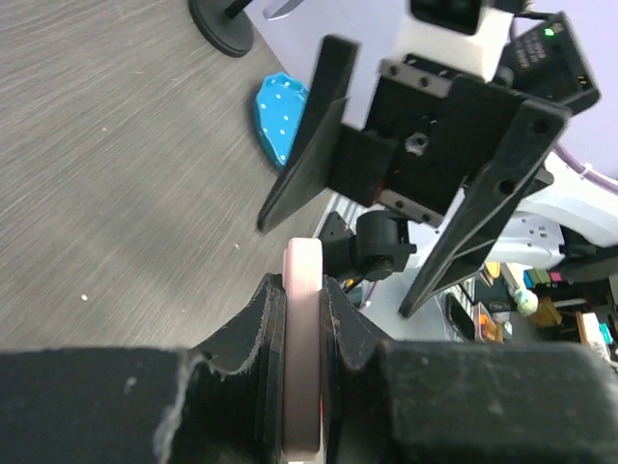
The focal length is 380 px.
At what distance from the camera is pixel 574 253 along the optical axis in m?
0.455

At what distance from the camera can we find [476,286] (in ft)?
3.632

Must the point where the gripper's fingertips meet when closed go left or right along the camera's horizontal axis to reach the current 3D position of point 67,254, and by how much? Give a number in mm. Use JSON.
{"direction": "left", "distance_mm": 208}

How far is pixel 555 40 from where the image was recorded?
23.1cm

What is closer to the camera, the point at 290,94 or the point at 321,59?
the point at 321,59

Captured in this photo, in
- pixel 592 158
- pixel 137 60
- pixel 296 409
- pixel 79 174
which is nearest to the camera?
pixel 296 409

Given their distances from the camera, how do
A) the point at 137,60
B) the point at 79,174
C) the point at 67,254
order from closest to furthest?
the point at 67,254 < the point at 79,174 < the point at 137,60

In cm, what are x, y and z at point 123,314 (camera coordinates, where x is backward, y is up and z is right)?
(-34.9, -7.4, -17.3)

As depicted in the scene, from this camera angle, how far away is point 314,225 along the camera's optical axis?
61.1 cm

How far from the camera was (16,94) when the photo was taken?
33.2 cm

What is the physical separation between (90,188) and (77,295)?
0.102m

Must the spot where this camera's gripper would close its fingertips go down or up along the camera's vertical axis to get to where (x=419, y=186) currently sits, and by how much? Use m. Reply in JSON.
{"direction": "up", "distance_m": 0.049}

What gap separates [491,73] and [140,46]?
0.410 metres

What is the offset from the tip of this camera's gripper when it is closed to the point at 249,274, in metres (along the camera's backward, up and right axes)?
(-0.331, -0.032, -0.073)

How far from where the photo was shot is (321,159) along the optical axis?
243mm

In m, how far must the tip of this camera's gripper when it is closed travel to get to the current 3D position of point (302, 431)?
0.059

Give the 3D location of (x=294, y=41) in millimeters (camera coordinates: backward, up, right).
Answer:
(-671, 343, -26)

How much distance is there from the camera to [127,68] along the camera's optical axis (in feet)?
1.400

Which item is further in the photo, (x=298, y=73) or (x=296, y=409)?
(x=298, y=73)

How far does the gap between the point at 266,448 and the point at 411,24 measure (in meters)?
0.218

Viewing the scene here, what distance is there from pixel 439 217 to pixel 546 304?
479.6 cm

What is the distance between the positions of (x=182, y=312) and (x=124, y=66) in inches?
11.18

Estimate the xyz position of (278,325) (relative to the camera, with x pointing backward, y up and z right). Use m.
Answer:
(-0.097, -0.023, -0.008)

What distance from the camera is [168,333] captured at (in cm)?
37.8

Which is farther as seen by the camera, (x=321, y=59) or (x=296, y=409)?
(x=321, y=59)

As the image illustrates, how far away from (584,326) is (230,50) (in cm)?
379.2

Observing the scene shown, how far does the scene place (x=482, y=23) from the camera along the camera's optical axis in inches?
7.49
